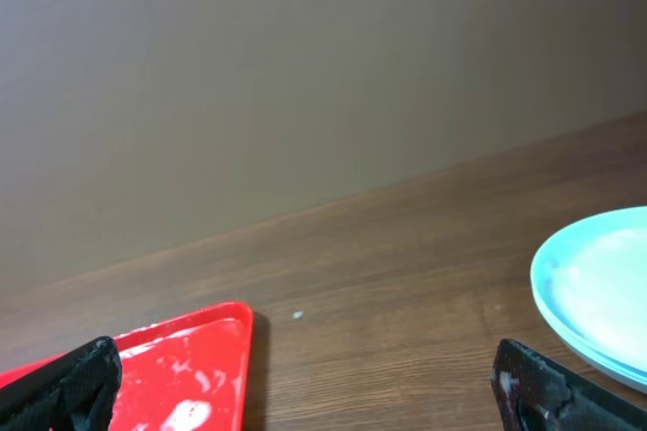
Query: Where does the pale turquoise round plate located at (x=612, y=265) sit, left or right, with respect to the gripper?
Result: right
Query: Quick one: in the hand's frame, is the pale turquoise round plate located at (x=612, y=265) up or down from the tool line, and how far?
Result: 10.3 cm down
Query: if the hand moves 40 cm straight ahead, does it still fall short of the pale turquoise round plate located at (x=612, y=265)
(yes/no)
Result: No
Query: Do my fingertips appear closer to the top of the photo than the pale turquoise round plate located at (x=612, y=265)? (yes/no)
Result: No
